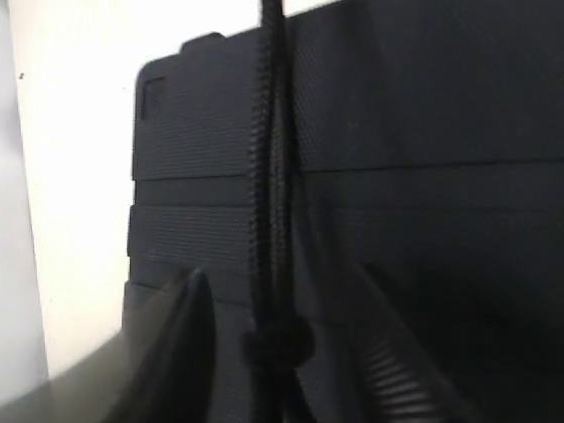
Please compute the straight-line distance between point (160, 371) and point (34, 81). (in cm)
45.8
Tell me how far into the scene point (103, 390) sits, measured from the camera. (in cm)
6.7
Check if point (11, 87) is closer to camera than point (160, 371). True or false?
False.
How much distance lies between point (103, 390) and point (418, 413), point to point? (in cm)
4.4
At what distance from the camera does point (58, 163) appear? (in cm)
41.9
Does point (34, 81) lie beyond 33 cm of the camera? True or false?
True.
